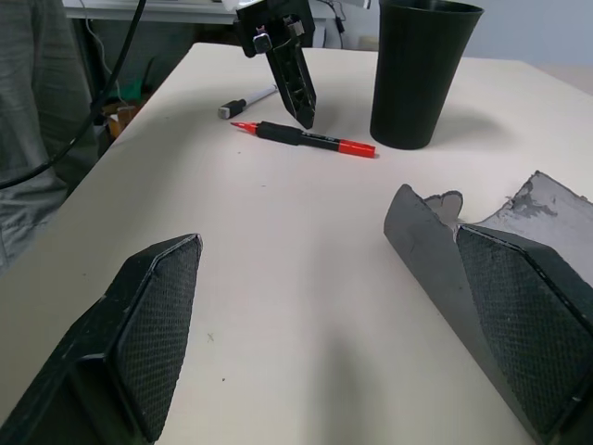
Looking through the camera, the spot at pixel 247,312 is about 19.4 centimeters away.
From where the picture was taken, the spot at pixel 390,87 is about 31.9 centimeters away.
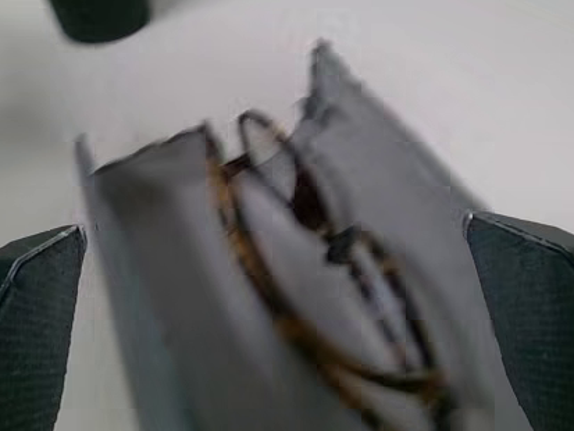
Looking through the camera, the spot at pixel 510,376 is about 9.3 centimeters away.
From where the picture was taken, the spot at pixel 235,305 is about 19.2 centimeters away.
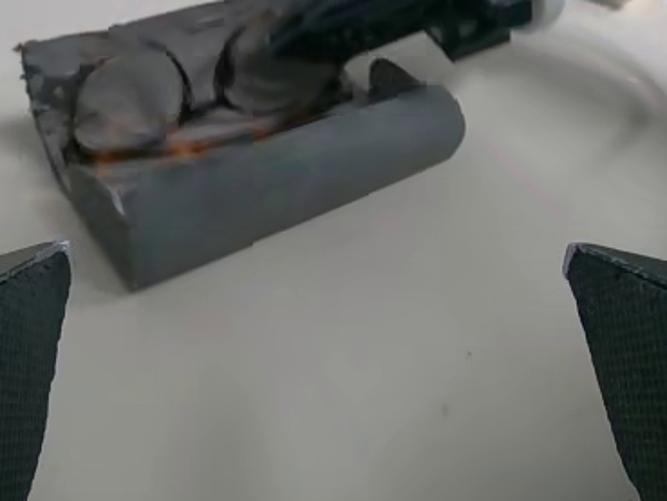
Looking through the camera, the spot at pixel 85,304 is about 22.9 centimeters away.
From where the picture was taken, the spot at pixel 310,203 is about 26.9 centimeters away.
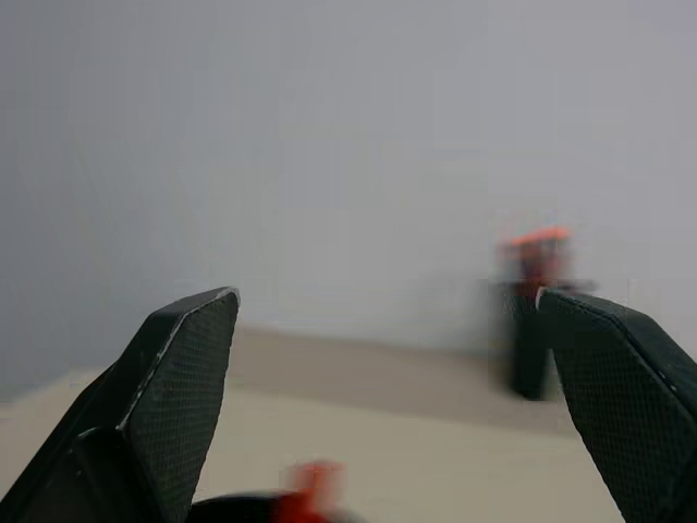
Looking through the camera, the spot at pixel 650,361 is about 6.5 centimeters away.
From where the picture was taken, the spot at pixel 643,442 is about 6.6 centimeters away.
